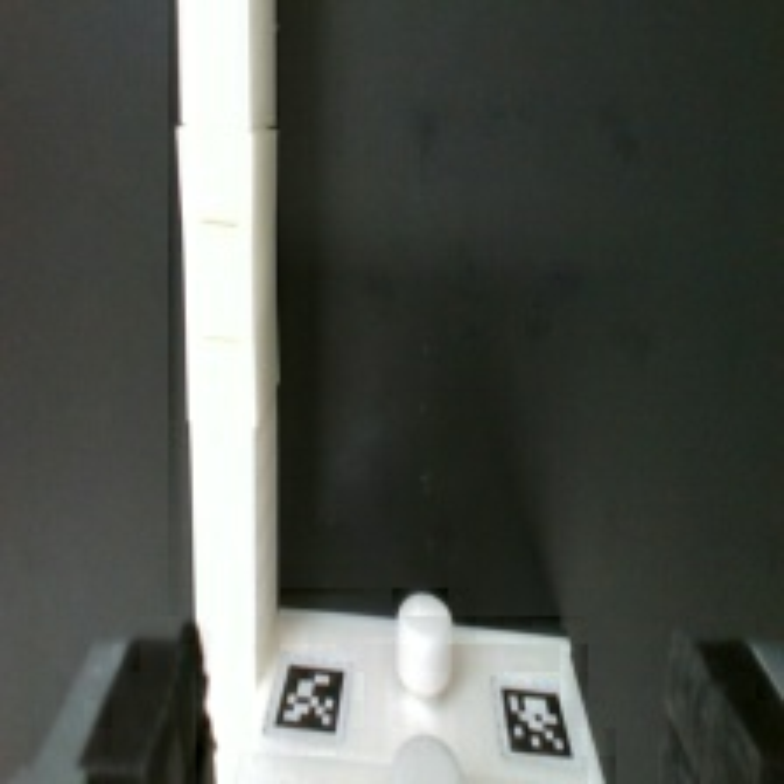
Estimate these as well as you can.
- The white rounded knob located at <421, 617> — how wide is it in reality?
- About 1.8 cm
